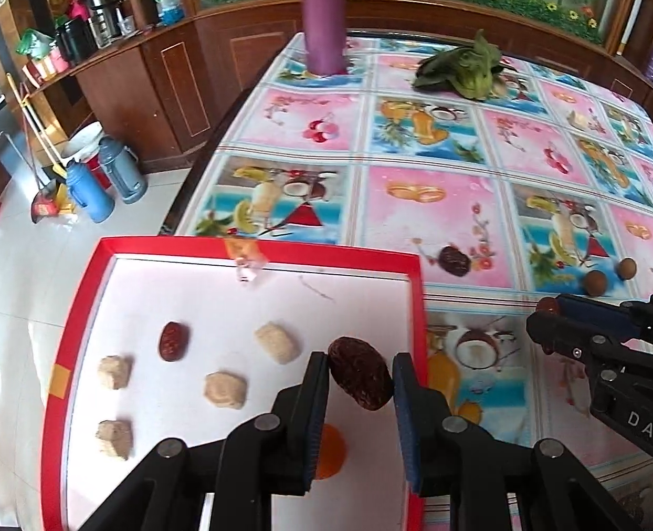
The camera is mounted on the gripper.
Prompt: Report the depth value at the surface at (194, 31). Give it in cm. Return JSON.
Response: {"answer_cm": 99.2}

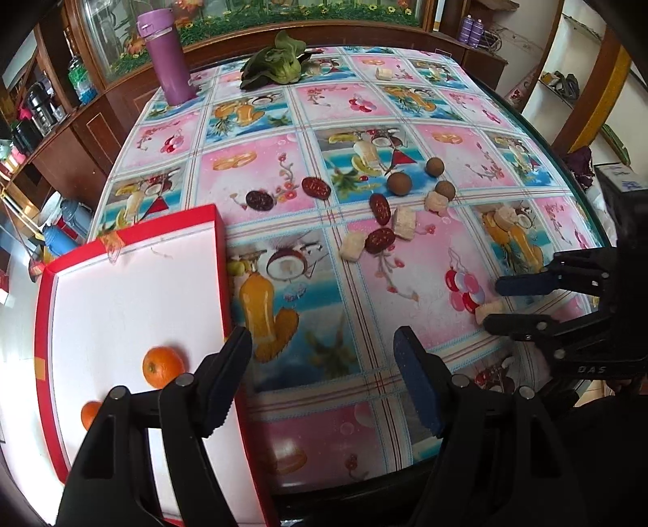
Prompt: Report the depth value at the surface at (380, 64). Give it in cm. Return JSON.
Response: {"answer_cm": 40.0}

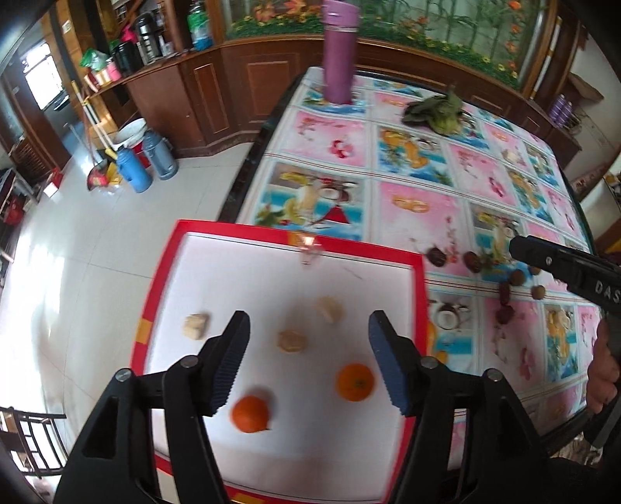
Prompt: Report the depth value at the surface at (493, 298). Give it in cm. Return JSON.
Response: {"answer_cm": 23.1}

